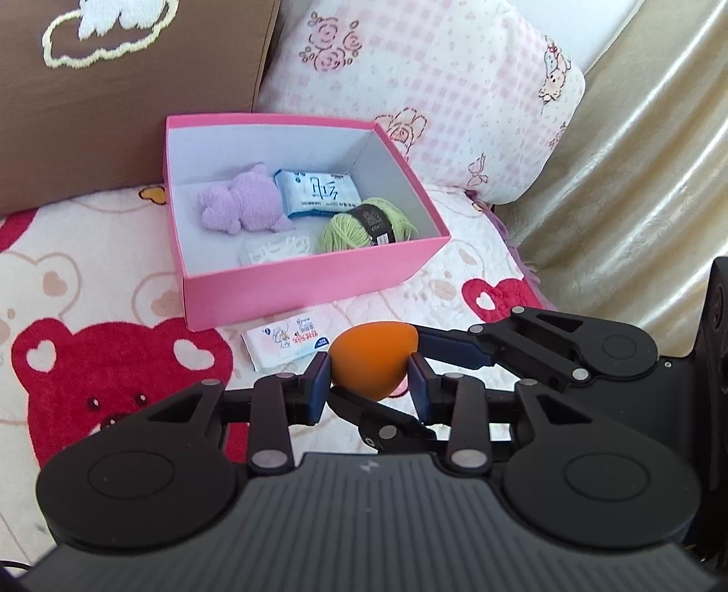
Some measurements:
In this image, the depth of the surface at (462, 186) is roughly 62.1 cm.
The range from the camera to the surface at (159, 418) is 7.0 cm.
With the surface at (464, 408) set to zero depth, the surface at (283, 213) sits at 31.4 cm.
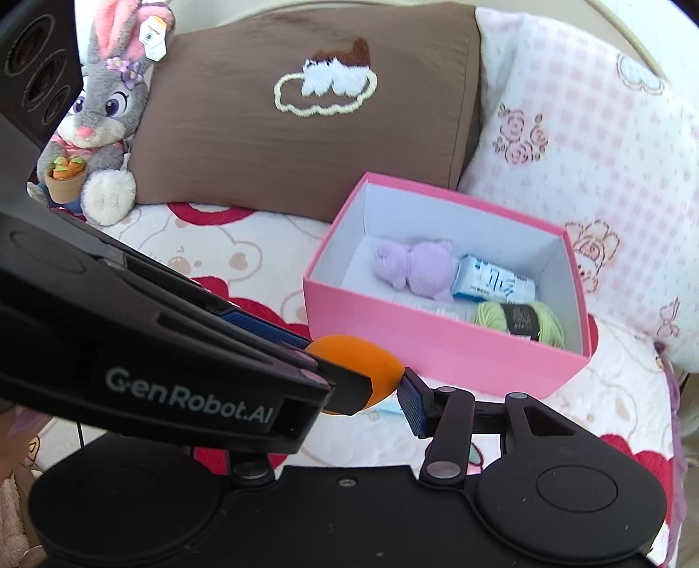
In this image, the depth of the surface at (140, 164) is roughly 49.2 cm.
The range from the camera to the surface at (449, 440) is 6.8 cm.
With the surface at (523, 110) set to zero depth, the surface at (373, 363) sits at -17.0 cm.
